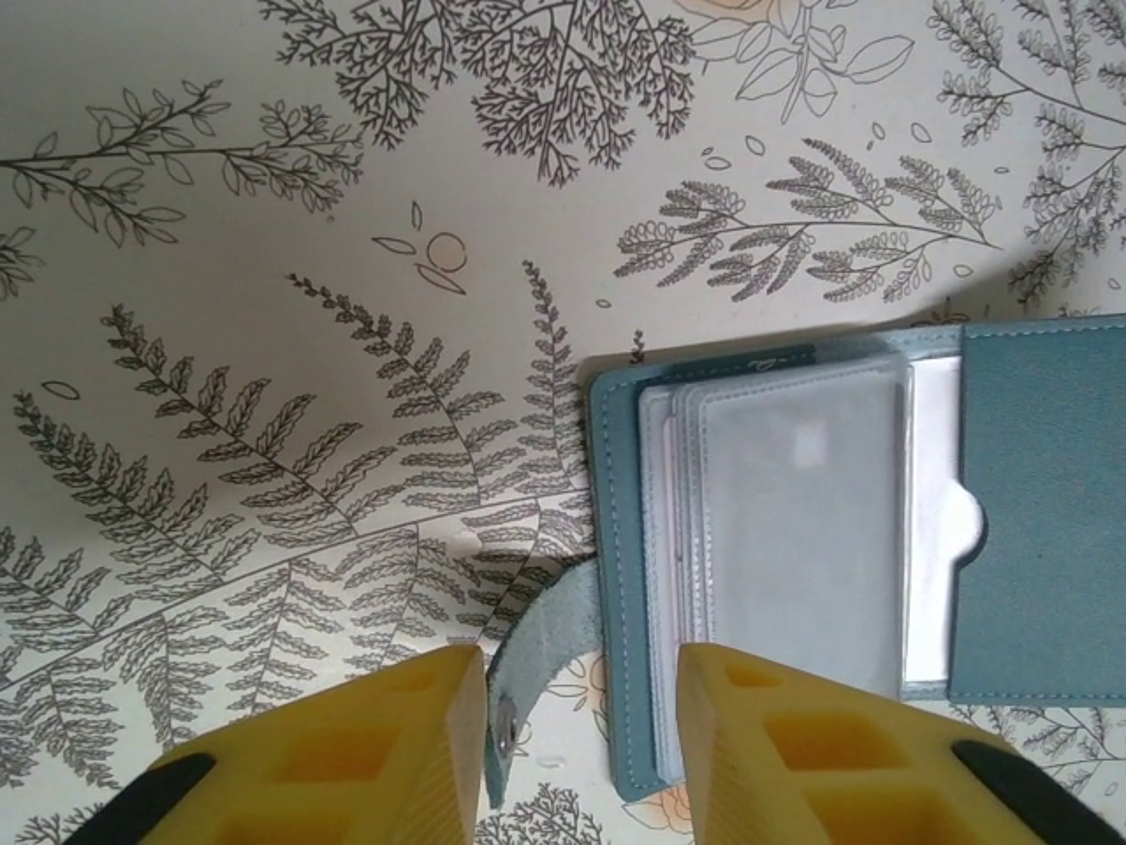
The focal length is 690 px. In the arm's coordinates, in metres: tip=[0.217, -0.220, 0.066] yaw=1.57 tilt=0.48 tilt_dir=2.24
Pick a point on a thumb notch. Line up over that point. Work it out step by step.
Thumb notch: pixel (965, 529)
Where the gripper would land: (481, 552)
Offset right in the picture ≈ 0.125 m
Offset up in the picture ≈ -0.008 m, ignoring height (the point only appears above the landing spot because of the viewpoint)
Picture right, in the arm's axes = (cos(yaw), sin(yaw)) = (cos(1.57), sin(1.57)) = (0.001, 1.000)
Picture up, in the arm's axes = (-sin(yaw), cos(yaw)) = (-1.000, 0.001)
Move = offset right · picture right + offset up · picture up = 0.125 · (0.001, 1.000) + (-0.008) · (-1.000, 0.001) = (0.008, 0.125) m
New position = tip + move = (0.217, -0.220) + (0.008, 0.125) = (0.225, -0.095) m
Distance to move = √(0.008² + 0.125²) = 0.125 m
Lined up already (within 0.02 m)? 0.125 ≥ 0.02, so no
